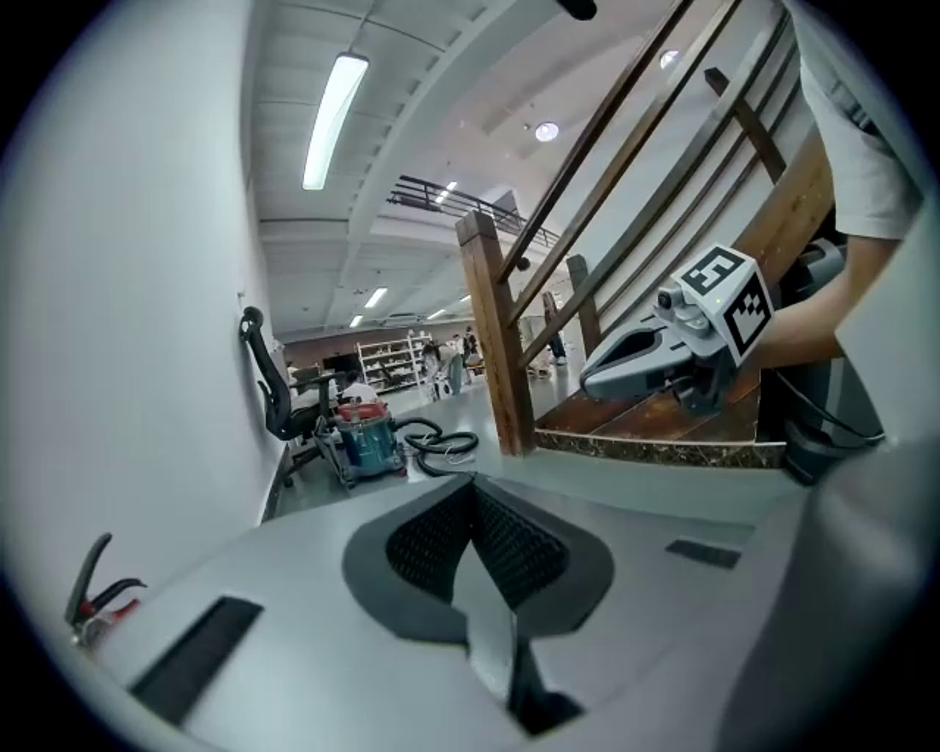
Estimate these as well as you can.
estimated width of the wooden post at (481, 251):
0.20 meters
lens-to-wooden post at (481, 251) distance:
1.02 meters
